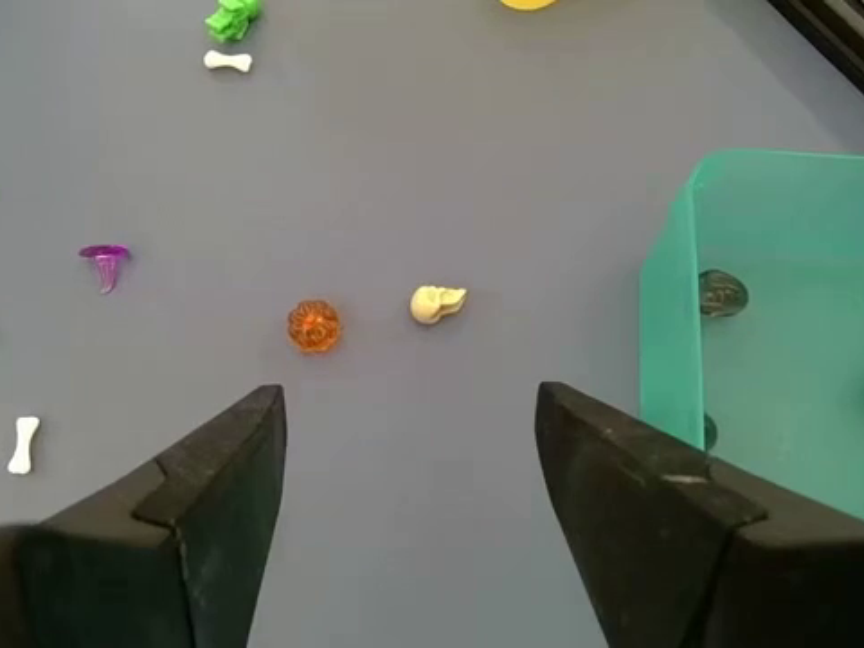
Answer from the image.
sideways move needed to align with the green translucent bin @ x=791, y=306? A rough figure will do. 7 inches right.
sideways move needed to align with the orange bead-like trinket? A rough figure will do. 1 inch left.
Along the gripper's pointing direction, would the green translucent bin lie beyond a 2 inches advance? Write 1 for yes and 0 for no. 1
How far ahead of the fingertips is the orange bead-like trinket, measured along the gripper's pointing direction? A rough figure will do. 6 inches.
